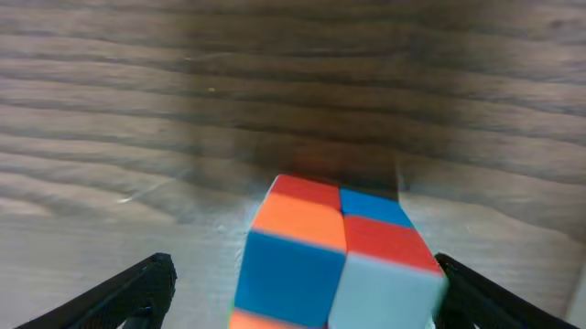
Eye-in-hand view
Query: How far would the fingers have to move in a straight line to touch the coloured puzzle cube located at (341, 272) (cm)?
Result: About 2.8 centimetres straight-line.
